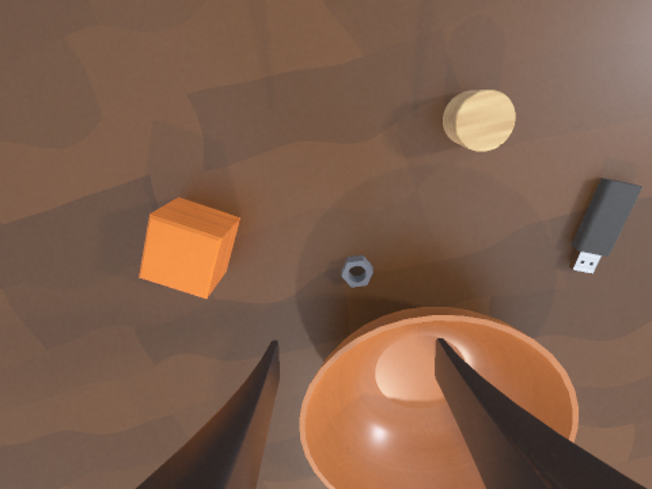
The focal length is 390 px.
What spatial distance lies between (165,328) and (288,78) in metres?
0.17

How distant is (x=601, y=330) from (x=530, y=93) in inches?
6.01

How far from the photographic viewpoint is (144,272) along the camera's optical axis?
199 millimetres

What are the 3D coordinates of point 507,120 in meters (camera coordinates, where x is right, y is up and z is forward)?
(0.081, 0.056, 0.171)

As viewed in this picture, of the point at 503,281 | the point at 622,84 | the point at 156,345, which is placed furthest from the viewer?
the point at 156,345

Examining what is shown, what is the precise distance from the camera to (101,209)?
228 millimetres

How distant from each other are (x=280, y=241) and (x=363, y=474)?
15.6cm

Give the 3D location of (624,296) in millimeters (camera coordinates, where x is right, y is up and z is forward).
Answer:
(177, -31, 227)

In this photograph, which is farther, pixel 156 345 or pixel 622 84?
pixel 156 345

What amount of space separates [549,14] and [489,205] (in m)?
0.09

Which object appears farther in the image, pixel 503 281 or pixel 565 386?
pixel 503 281

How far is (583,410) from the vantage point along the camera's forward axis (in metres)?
0.26

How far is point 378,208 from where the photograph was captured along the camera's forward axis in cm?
21.7

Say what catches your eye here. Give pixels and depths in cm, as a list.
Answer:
- cylinder (480, 118): 17.2 cm
- bowl (402, 405): 26.1 cm
- plug (602, 223): 20.3 cm
- cube (188, 246): 19.3 cm
- nut (357, 279): 22.9 cm

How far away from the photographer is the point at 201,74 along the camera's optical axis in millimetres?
197

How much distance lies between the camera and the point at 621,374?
0.25 m

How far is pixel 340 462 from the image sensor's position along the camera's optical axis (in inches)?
9.35

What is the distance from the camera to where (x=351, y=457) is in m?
0.24
